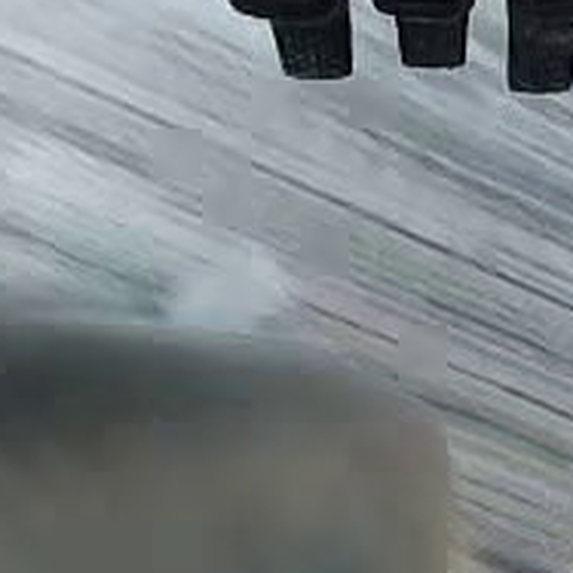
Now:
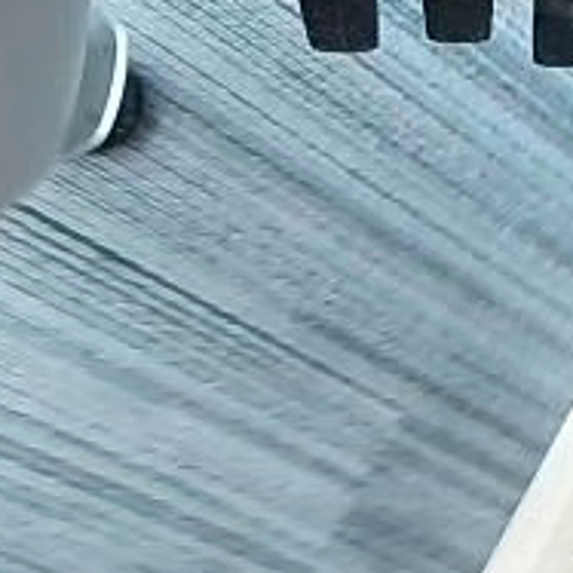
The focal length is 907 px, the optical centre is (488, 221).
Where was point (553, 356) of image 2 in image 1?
out of view
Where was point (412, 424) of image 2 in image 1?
out of view
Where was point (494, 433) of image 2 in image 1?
out of view
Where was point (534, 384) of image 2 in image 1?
out of view
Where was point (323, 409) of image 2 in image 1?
out of view
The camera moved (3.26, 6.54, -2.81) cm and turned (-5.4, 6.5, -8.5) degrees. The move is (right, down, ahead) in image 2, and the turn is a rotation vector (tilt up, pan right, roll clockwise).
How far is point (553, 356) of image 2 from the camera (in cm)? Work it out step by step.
Same point in image 1: out of view, so can't triangulate
Estimated depth ~ 64.6 cm
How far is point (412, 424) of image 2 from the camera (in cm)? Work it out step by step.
Same point in image 1: out of view, so can't triangulate
Estimated depth ~ 60.5 cm
